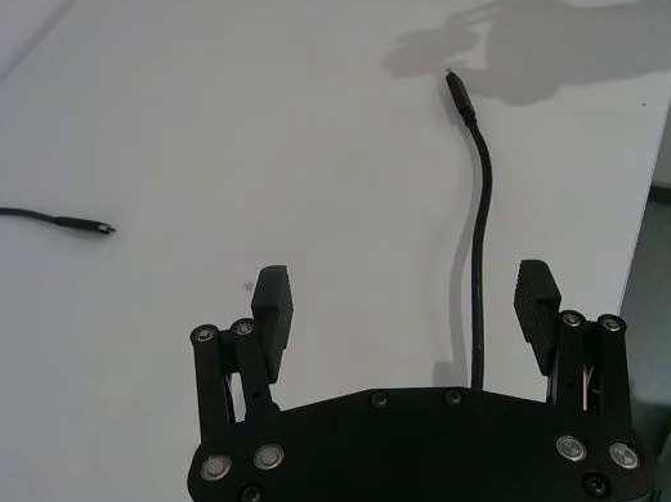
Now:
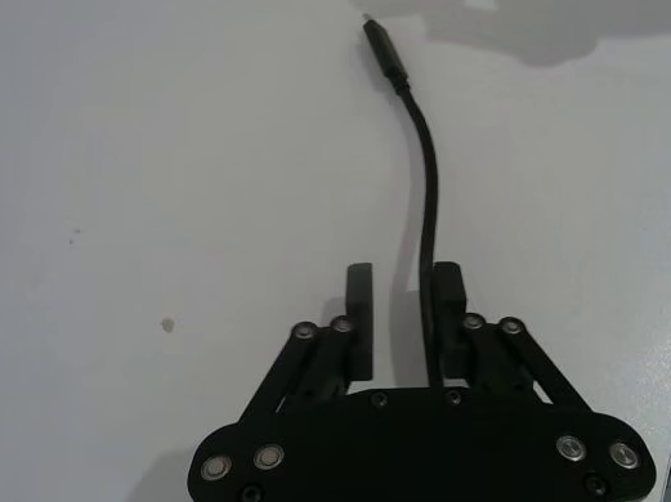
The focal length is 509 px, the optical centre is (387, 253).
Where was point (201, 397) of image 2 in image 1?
hidden
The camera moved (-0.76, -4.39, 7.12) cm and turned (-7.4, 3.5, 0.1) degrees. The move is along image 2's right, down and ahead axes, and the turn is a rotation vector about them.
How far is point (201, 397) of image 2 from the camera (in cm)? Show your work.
Same point in image 1: hidden, so can't triangulate
Depth by eye: about 21.2 cm
